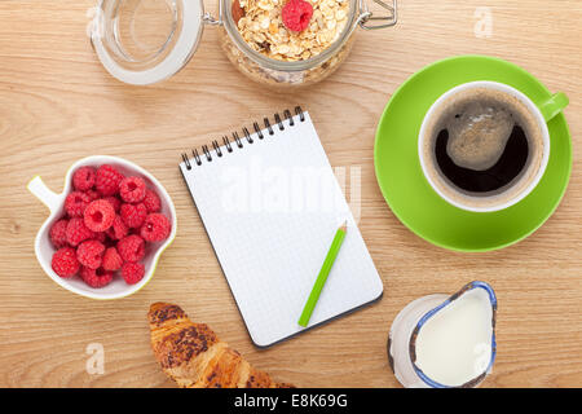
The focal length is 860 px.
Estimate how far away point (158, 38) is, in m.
0.678
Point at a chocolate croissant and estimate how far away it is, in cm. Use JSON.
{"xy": [199, 353], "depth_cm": 65.0}
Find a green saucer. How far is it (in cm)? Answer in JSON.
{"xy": [418, 188], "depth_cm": 66.6}
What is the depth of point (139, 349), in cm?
68.1
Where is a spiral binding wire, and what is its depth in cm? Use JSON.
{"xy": [239, 140], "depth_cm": 68.2}
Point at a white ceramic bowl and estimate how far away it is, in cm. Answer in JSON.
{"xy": [58, 212], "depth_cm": 63.6}
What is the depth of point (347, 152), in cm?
68.7
